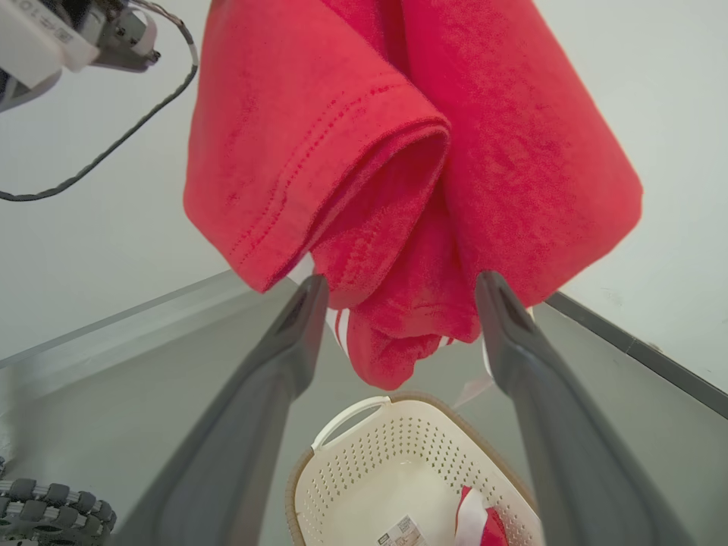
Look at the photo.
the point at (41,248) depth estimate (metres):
0.690
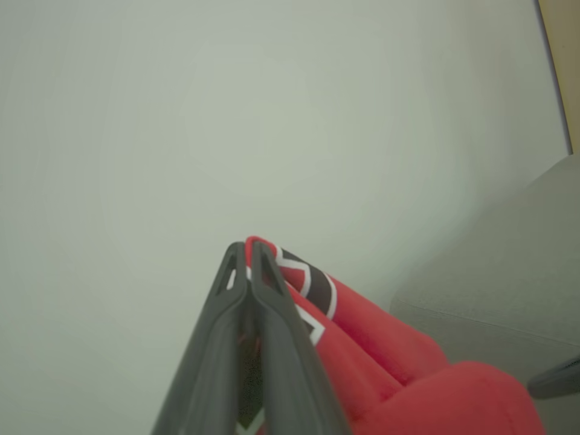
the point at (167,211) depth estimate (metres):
0.596
